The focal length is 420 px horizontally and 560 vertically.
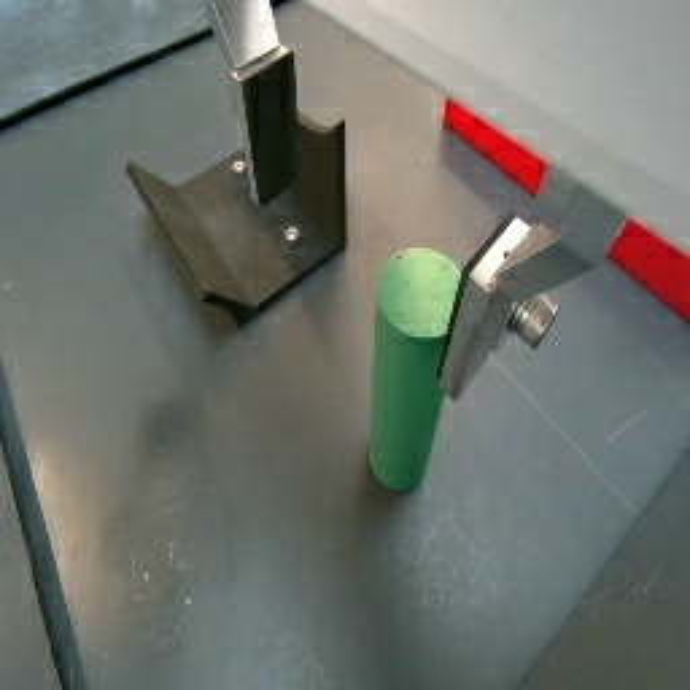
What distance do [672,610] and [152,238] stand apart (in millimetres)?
339

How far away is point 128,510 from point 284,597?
0.300 feet

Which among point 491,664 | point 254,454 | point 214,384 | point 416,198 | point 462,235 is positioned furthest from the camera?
point 416,198

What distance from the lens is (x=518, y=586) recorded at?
19.8 centimetres

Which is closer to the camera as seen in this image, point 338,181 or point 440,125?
point 338,181

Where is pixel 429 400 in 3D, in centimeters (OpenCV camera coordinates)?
(3.6, 1.6, 16.6)

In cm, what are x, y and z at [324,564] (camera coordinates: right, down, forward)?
(-0.6, 8.1, 20.6)

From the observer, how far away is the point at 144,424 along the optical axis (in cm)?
24.4

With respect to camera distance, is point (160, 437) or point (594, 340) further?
point (594, 340)

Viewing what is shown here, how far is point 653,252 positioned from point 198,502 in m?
0.298

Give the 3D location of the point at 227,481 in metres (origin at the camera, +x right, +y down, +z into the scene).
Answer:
(-0.059, 0.055, 0.227)

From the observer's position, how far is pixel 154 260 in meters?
0.304

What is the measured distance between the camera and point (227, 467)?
0.230 m

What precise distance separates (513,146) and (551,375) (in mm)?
147

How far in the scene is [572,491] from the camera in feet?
0.716

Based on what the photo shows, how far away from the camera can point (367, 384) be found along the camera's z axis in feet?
0.824

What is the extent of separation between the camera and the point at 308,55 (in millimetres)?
428

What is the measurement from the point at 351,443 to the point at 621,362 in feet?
0.552

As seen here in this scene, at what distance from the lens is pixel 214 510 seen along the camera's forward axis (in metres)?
0.220

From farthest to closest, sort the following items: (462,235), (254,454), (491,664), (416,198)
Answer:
(416,198), (462,235), (254,454), (491,664)

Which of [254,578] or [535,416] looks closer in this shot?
[254,578]

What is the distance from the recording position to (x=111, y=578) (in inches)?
8.11
